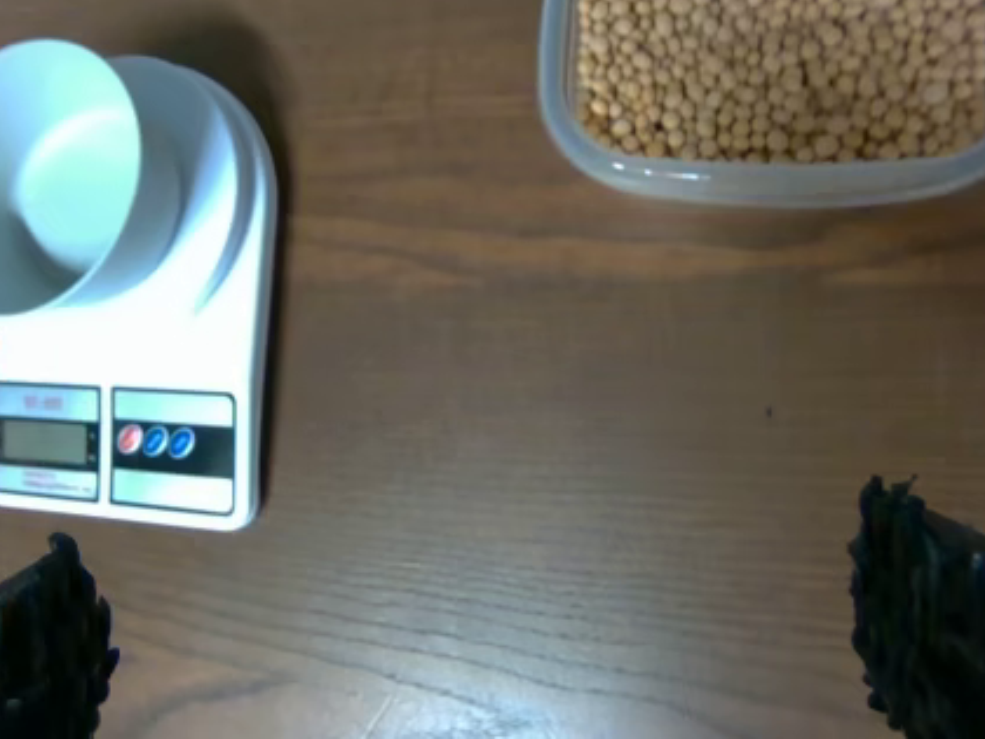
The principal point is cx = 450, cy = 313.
(1) Position of the display w.r.t. the fingertips, camera axes x right, y down, z forward, in mm.
Solution: (-201, 28, 276)
